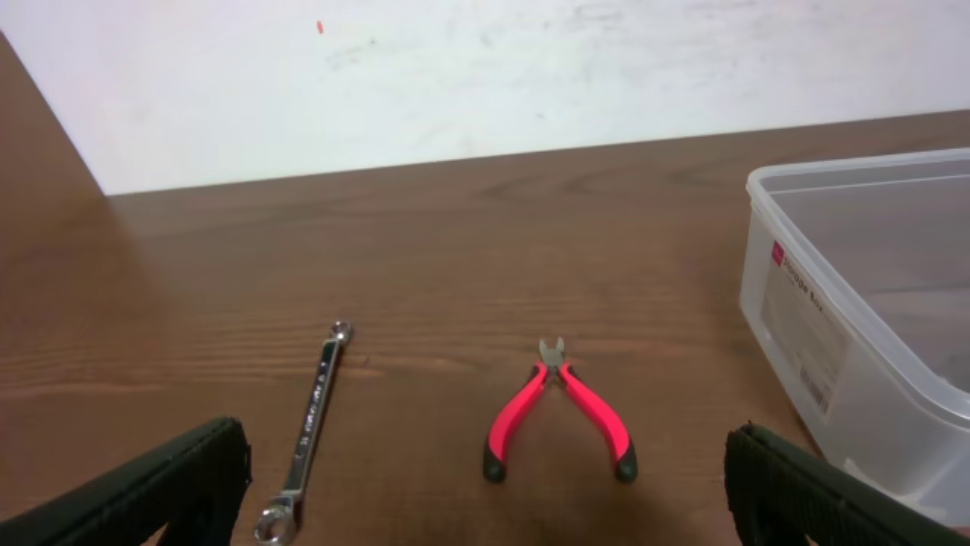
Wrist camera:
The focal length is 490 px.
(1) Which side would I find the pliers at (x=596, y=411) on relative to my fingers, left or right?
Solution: right
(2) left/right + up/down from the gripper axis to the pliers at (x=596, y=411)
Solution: 2.4 inches to the right, 4.7 inches down
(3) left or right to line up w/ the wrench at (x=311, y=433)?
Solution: left
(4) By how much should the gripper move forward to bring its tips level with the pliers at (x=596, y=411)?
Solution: 5.7 inches
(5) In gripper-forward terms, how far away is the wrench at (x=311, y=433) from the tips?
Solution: 6.1 inches
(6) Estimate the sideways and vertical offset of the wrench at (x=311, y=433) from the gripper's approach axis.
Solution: 4.2 inches to the left, 5.7 inches down
